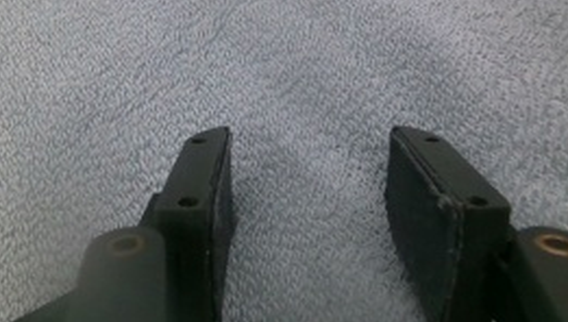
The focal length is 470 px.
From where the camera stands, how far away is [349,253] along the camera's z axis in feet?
0.410

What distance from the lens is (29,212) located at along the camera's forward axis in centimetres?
14.9

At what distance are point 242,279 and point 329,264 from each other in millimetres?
24

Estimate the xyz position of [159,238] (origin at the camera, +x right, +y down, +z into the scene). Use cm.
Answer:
(-1.9, 1.2, 7.2)

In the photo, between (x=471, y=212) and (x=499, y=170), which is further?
(x=499, y=170)

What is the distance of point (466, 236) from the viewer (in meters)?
0.074

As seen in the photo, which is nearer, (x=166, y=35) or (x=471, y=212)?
(x=471, y=212)

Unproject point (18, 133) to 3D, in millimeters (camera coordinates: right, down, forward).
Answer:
(-94, -10, 163)

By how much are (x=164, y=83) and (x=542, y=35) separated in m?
0.123

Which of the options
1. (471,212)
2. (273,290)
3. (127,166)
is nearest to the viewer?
(471,212)

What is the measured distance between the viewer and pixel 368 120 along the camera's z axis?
0.468 ft

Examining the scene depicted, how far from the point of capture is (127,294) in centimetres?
6.1

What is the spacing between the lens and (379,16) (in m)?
0.159

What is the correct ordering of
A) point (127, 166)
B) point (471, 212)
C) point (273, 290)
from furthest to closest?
1. point (127, 166)
2. point (273, 290)
3. point (471, 212)

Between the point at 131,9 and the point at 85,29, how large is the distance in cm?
2.0

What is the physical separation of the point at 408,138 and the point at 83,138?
11.1 centimetres

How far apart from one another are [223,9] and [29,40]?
80 millimetres

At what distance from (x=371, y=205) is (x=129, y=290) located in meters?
0.082

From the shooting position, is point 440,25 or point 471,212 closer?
point 471,212

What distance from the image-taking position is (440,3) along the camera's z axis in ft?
0.516

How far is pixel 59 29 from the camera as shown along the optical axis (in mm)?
183

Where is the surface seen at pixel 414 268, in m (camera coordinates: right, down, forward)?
(0.025, 0.020, 0.091)

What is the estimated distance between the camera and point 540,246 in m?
0.070
